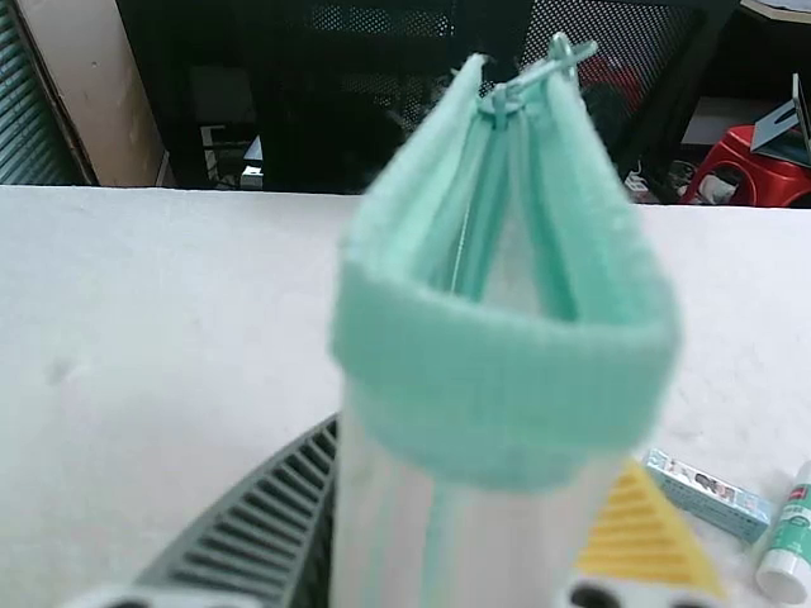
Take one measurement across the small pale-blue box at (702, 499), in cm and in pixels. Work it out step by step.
Physical size ≈ 1.9 cm
Edge pixels: (695, 514), (713, 478)
Size in the image = sqrt((713 - 695)^2 + (514 - 478)^2) = 40 px
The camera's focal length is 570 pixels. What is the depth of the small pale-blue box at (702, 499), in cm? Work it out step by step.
Distance from the camera = focal length * physical size / size in the image = 570 * 1.9 / 40 = 27.1 cm
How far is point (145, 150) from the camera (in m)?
1.162
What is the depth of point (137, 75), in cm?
117.6
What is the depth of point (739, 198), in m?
1.538
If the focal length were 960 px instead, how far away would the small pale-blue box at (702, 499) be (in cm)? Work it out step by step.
Distance from the camera = focal length * physical size / size in the image = 960 * 1.9 / 40 = 45.6 cm
